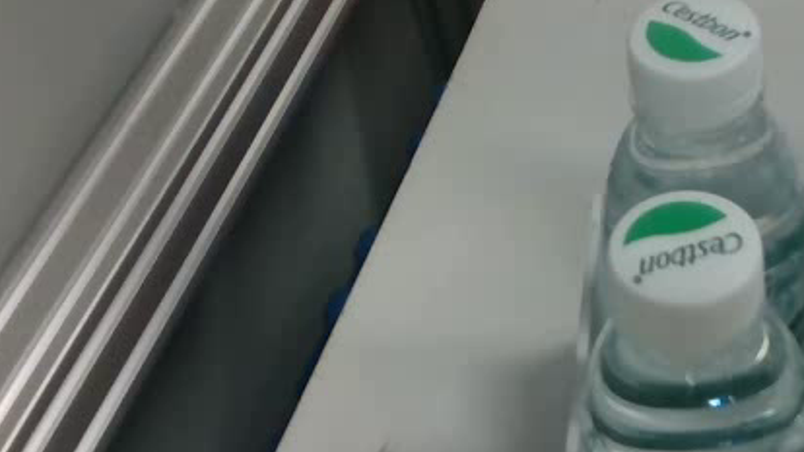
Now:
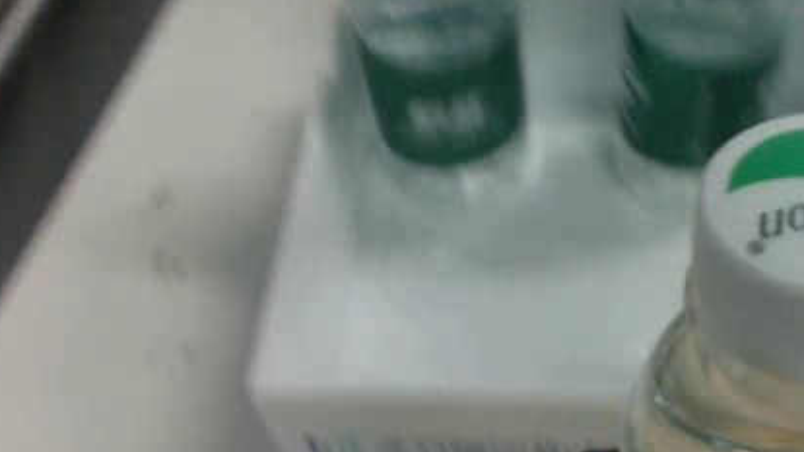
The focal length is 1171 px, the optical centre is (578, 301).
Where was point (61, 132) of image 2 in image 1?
[246, 339]
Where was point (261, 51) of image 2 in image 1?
[483, 286]
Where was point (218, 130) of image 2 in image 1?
[441, 381]
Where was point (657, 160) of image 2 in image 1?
out of view
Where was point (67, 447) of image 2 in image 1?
out of view
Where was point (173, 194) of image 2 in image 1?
out of view
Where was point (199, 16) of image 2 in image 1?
[414, 247]
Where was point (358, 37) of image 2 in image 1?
hidden
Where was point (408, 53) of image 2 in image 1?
hidden
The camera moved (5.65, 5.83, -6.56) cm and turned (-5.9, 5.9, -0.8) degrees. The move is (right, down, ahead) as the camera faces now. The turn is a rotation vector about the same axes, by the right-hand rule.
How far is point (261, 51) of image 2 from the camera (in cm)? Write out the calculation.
Same point in image 1: (483, 286)
Lens distortion: small
With the camera's turn undone = (483, 286) rotated by (5.9, -5.9, 0.8) degrees = (360, 161)
Disparity in y = 161 - 51 = 110 px
Pixels from centre = 161 - 301 = -140 px
Depth = (focal length · move down - pixels from centre · move ahead) / disparity = (1171 · 5.83 - (-140) · (-6.56)) / 110 = (6826.93 - 918.4) / 110 = 5908.53 / 110 = 53.7 cm
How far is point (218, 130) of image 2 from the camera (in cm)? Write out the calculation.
Same point in image 1: (441, 381)
Lens distortion: small
With the camera's turn undone = (441, 381) rotated by (5.9, -5.9, 0.8) degrees = (317, 258)
Disparity in y = 258 - 130 = 128 px
Pixels from centre = 258 - 301 = -43 px
Depth = (focal length · move down - pixels from centre · move ahead) / disparity = (1171 · 5.83 - (-43) · (-6.56)) / 128 = (6826.93 - 282.08) / 128 = 6544.85 / 128 = 51.1 cm
